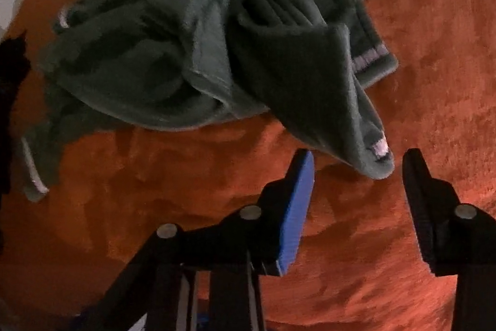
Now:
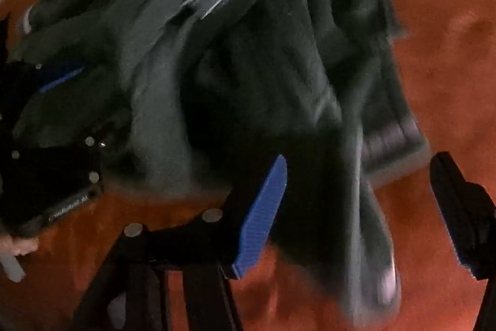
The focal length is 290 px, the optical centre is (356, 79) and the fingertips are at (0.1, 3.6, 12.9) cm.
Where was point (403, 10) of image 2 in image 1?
out of view
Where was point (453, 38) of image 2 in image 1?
out of view
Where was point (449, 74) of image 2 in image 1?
[406, 16]
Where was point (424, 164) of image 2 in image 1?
[395, 70]
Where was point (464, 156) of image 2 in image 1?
[424, 67]
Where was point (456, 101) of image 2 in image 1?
[413, 32]
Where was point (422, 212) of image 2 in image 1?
[398, 103]
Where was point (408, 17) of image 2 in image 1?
out of view
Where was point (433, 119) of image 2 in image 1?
[398, 44]
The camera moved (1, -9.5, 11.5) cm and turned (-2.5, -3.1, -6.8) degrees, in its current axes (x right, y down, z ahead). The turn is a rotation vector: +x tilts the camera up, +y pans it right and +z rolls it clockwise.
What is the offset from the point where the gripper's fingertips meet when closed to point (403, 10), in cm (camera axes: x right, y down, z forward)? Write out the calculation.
Match in image 1: out of view, so can't triangulate
Depth ≈ 31.0 cm
Right of the camera ≈ 5.1 cm
Down from the camera ≈ -7.7 cm
Offset = (right, down, depth) - fingertips = (5.1, -7.7, 31.0) - (0.1, 3.6, 12.9) = (5.0, -11.3, 18.1) cm
Between the fingers? no
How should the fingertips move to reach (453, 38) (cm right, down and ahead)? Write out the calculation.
Match in image 1: out of view, so can't triangulate
Depth ≈ 30.2 cm
Right of the camera ≈ 10.5 cm
Down from the camera ≈ -4.5 cm
Offset = (right, down, depth) - fingertips = (10.5, -4.5, 30.2) - (0.1, 3.6, 12.9) = (10.4, -8.1, 17.3) cm
Between the fingers? no
